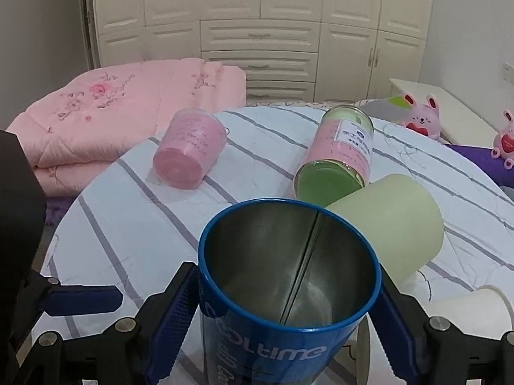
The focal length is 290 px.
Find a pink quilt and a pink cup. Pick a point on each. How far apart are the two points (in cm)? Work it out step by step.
Pink quilt: pixel (87, 124), depth ~ 72.3 cm
Pink cup: pixel (193, 141), depth ~ 26.8 cm
Difference across the image ~ 53.5 cm
Depth difference = 72.3 - 26.8 = 45.5 cm
Total distance = sqrt(difference across the image**2 + depth difference**2) = sqrt(53.5**2 + 45.5**2) = 70.2 cm
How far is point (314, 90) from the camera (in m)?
1.91
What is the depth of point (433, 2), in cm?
143.8
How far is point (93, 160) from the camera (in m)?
0.71
